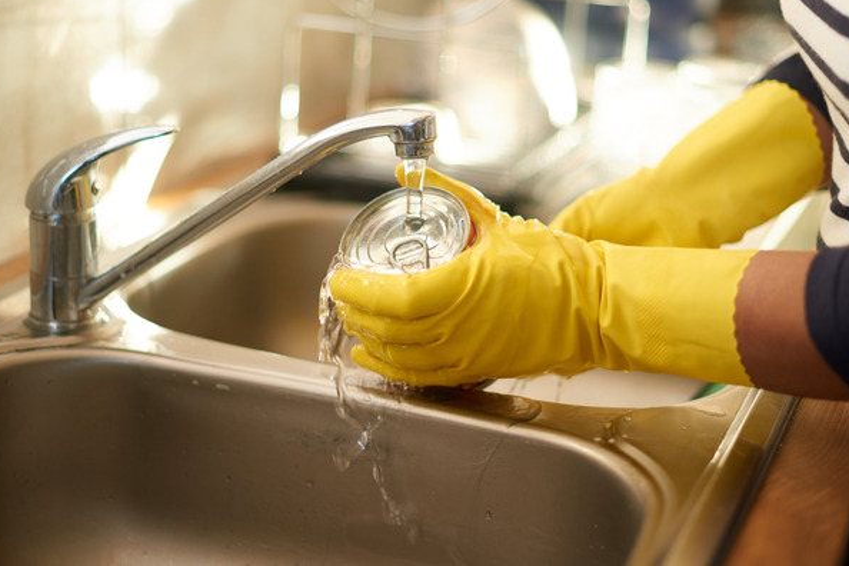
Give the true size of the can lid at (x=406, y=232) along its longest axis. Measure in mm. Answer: ~75 mm
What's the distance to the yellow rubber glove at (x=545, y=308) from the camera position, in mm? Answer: ~865 mm
